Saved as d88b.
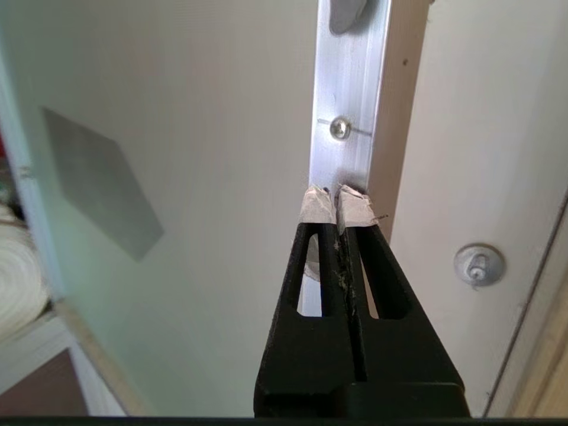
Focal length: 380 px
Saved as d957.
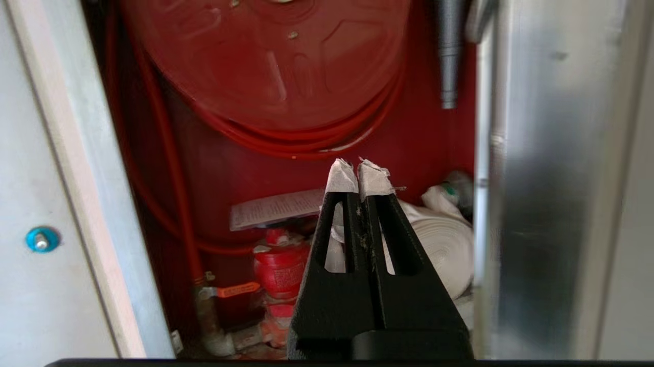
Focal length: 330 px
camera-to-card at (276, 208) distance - 589 mm
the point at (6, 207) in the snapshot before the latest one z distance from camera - 615 mm
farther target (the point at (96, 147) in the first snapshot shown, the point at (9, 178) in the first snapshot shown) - the point at (9, 178) in the first snapshot shown
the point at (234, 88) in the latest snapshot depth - 461 mm
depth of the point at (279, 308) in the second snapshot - 588 mm
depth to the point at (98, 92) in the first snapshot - 366 mm
